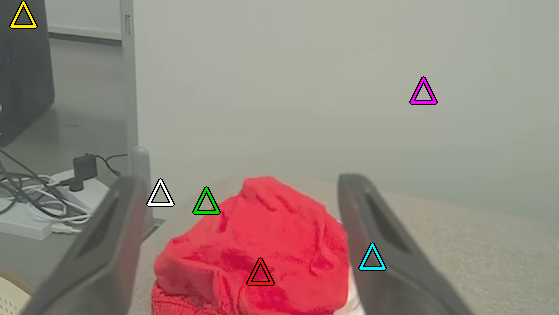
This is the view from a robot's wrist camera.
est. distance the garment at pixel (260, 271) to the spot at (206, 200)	23.4 cm
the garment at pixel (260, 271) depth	35.9 cm
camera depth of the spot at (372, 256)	8.2 cm
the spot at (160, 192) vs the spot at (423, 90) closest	The spot at (423, 90)
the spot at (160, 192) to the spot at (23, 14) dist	106.8 cm
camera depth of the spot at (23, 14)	162.9 cm
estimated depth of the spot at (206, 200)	57.9 cm
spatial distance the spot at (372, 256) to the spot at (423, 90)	76.1 cm
